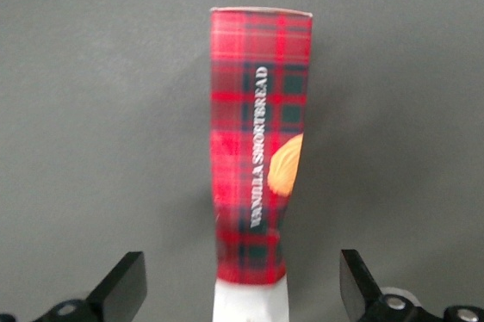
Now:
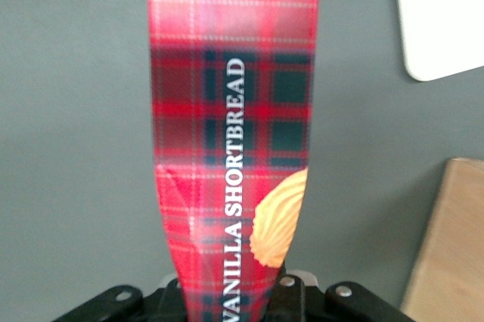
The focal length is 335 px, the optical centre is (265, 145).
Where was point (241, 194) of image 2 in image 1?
moved
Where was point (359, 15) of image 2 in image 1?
out of view
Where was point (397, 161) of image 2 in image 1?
out of view
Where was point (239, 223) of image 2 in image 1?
moved
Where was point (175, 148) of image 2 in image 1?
moved
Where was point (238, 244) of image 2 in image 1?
moved
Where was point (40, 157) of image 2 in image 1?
[27, 299]
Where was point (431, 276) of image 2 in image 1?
out of view
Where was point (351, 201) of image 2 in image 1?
out of view
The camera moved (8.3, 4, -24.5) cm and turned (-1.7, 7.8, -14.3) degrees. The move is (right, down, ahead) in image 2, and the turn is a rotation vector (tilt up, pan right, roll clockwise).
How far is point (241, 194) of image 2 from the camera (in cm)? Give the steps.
Match in image 1: it moved, so can't triangulate
Depth ≈ 8.7 cm
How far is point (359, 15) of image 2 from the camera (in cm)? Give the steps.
Match in image 1: out of view, so can't triangulate
Depth ≈ 48.0 cm
